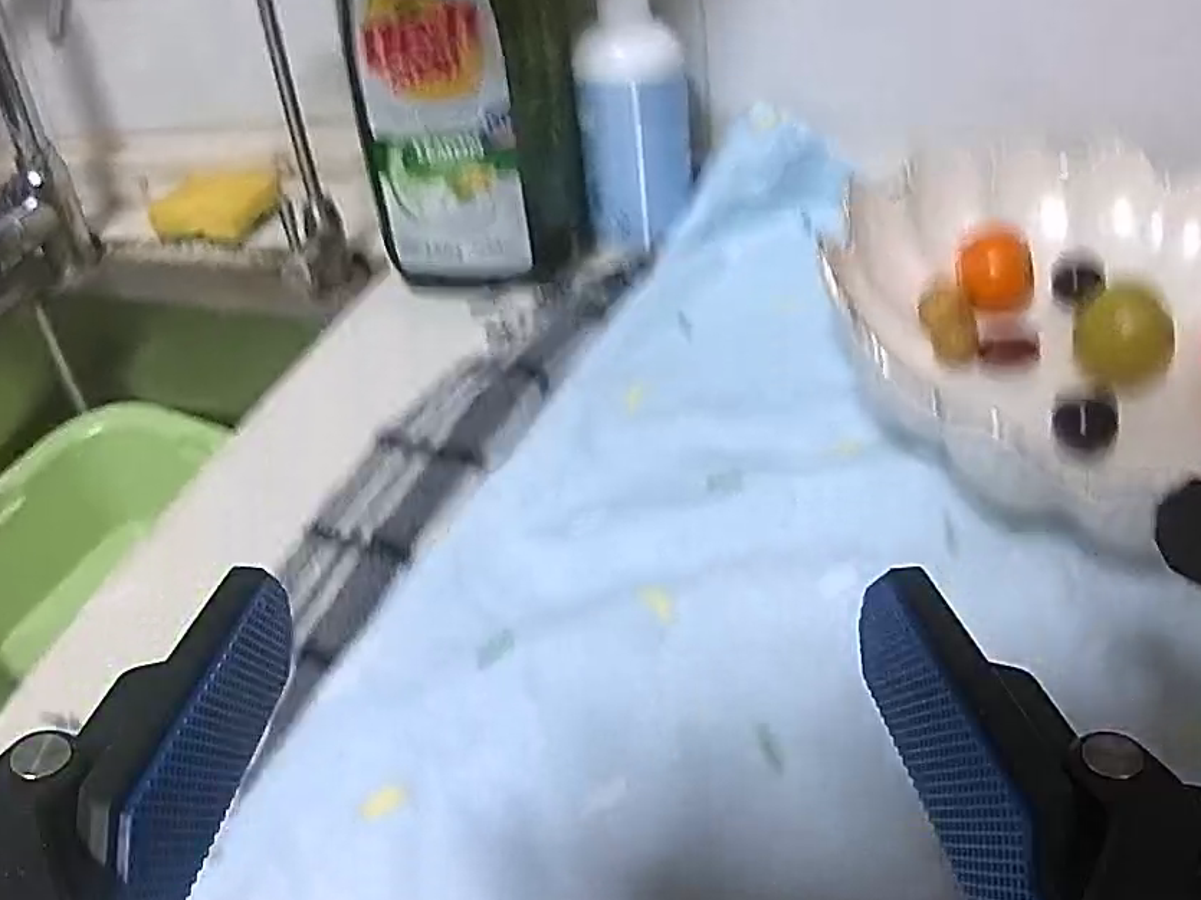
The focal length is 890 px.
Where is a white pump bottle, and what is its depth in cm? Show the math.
Pixel: (630, 114)
Opposite edges: (579, 93), (687, 81)
Size in pixels = √((687 - 579)² + (93 - 81)²) = 109 px
Physical size ≈ 5.7 cm
Distance = focal length × physical size / size in pixels = 890 × 5.7 / 109 = 46.5 cm
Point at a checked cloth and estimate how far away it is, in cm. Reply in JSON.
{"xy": [412, 457], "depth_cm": 37.1}
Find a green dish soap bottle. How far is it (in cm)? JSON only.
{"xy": [463, 86], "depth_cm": 42.0}
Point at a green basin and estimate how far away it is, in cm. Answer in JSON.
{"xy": [39, 558], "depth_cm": 58.8}
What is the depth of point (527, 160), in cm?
44.4
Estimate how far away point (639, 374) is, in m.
0.402
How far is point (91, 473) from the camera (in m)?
0.636
